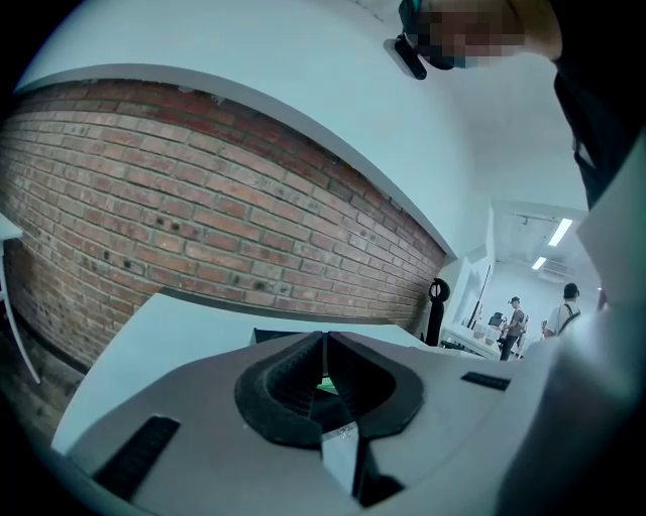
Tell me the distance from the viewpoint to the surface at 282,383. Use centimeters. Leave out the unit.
6.5
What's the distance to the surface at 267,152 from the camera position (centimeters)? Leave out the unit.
45.0
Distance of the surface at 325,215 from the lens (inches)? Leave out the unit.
23.9
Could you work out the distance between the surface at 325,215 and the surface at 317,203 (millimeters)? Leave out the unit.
59
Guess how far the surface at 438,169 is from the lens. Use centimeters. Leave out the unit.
73.1
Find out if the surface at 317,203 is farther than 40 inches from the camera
no
